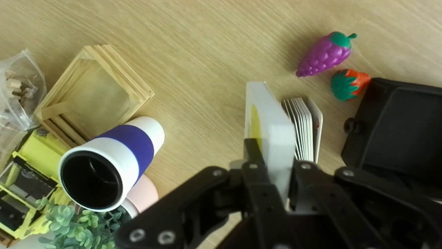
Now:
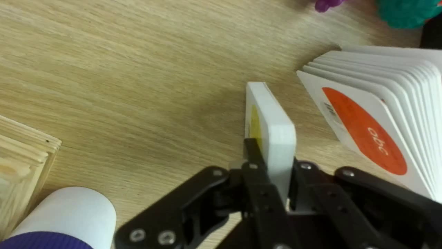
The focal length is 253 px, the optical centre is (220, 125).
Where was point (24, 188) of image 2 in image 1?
[136, 107]
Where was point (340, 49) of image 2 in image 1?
[307, 98]
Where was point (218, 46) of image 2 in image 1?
[242, 75]
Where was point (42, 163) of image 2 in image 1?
[146, 100]
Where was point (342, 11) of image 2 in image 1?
[313, 79]
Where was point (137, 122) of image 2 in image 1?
[191, 98]
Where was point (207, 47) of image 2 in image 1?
[237, 74]
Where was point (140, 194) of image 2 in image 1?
[179, 134]
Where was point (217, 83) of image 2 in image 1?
[236, 93]
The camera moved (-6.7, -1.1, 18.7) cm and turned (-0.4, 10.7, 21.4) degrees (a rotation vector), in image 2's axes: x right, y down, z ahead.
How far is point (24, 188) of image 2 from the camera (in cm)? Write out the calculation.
In image 1: (136, 107)
Lens distortion: small
Without the rotation = (136, 107) rotated by (0.4, -10.7, -21.4) degrees = (79, 148)
Shift in x = 79 - 24 = 55 px
Pixels from centre = 79 - 220 = -141 px
Depth = (focal length * move right - pixels from centre * move ahead) / shift = (253 * (-6.7) - (-141) * 18.7) / 55 = (-1695.1 - (-2636.7)) / 55 = 941.6 / 55 = 17.1 cm
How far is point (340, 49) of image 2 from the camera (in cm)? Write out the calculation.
In image 1: (307, 98)
Lens distortion: small
Without the rotation = (307, 98) rotated by (0.4, -10.7, -21.4) degrees = (243, 77)
Shift in x = 243 - 340 = -97 px
Pixels from centre = 243 - 220 = 23 px
Depth = (focal length * move right - pixels from centre * move ahead) / shift = (253 * (-6.7) - 23 * 18.7) / (-97) = (-1695.1 - 430.1) / (-97) = -2125.2 / (-97) = 21.9 cm
